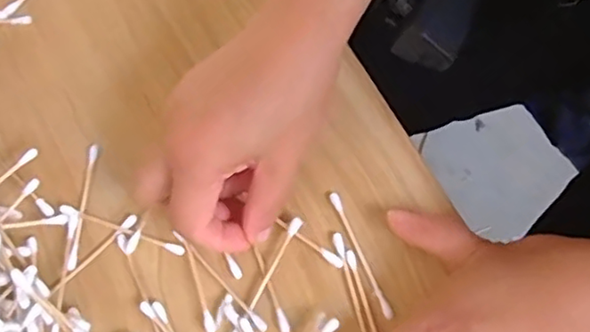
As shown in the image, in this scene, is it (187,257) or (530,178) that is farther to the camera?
(530,178)

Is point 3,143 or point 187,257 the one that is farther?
point 3,143

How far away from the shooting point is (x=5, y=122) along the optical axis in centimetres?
36.8

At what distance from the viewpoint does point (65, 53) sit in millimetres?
381

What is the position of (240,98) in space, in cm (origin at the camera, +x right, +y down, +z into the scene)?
(-2.4, -3.0, 27.0)

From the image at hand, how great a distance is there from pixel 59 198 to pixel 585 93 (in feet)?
1.125

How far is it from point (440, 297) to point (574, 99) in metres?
0.213

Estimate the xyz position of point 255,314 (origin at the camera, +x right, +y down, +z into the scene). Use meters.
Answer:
(-0.020, 0.075, 0.312)

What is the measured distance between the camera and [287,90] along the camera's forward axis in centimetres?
27.1

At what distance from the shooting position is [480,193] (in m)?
0.867

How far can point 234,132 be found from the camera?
27.0 cm

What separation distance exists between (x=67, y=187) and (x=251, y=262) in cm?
11.3

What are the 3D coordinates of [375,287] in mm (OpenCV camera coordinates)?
(41, 62, 314)

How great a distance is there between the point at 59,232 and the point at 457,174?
0.660 m

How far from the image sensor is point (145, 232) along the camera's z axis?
333mm

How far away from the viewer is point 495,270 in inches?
10.83

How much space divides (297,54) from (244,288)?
0.127 metres

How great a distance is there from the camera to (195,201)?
0.285 metres

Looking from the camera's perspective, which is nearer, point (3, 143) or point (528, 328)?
point (528, 328)

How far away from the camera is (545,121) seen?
17.20 inches

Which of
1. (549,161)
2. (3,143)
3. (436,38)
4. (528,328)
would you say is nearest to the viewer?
(528,328)

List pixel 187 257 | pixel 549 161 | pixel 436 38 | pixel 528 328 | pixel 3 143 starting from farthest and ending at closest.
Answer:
1. pixel 549 161
2. pixel 3 143
3. pixel 187 257
4. pixel 436 38
5. pixel 528 328

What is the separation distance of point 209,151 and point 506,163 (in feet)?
2.252
